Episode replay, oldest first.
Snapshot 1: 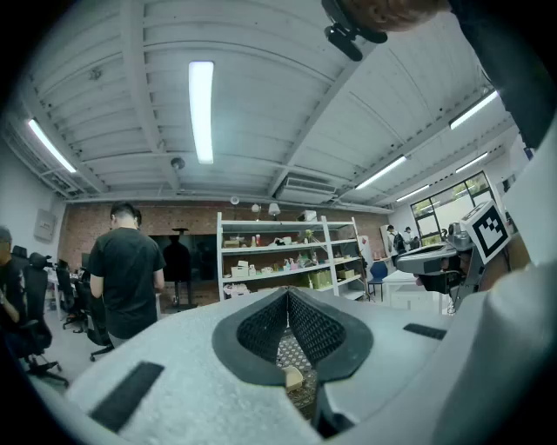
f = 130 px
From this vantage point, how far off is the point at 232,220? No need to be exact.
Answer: About 2.5 metres
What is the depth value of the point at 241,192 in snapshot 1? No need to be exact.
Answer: About 3.0 metres
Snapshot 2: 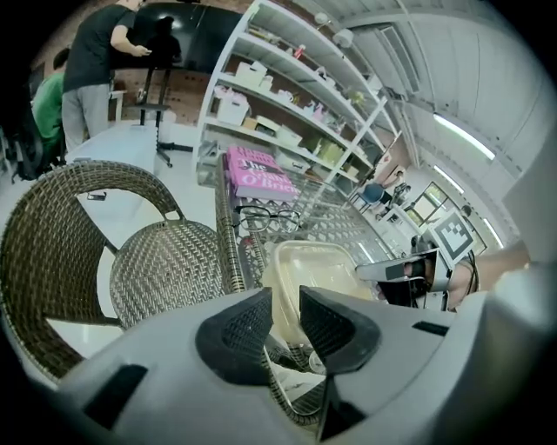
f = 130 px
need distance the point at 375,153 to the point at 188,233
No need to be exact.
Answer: About 3.1 metres
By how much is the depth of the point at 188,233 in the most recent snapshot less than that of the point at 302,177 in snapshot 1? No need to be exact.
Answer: 2.2 metres
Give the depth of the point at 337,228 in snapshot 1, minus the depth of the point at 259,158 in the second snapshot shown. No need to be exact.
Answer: 2.9 metres
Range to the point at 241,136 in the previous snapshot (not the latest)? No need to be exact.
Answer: About 1.6 metres
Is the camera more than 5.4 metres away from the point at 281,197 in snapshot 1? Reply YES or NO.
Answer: NO
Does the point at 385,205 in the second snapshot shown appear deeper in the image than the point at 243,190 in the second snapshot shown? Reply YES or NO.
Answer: YES
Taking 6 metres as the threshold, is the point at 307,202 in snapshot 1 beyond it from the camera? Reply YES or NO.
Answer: NO
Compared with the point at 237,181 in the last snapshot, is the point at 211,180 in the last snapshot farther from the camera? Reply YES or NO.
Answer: YES
